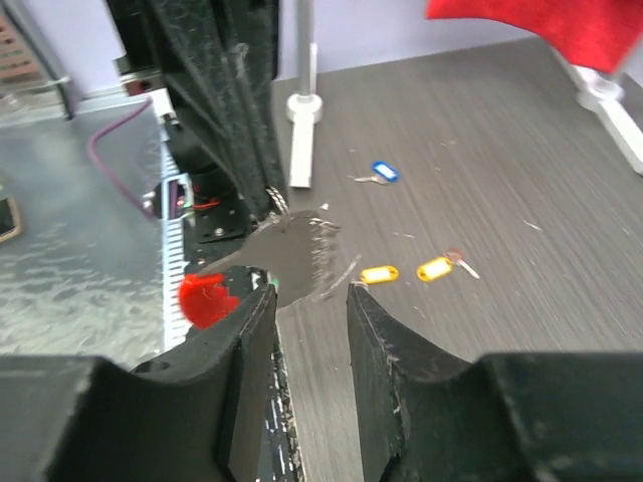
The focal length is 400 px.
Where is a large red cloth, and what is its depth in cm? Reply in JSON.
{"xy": [595, 34], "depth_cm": 49.9}
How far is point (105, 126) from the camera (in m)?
0.703
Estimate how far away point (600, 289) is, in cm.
48.9
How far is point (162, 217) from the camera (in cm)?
58.3
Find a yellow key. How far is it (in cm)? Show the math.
Position in the image: (438, 266)
Opposite edges: (419, 277), (450, 261)
Apparent size = √((450 − 419)² + (277 − 261)²) = 35 px
True size ≈ 4.6 cm
Distance from the camera = focal length × true size ÷ apparent size = 400 × 4.6 ÷ 35 = 52.6 cm
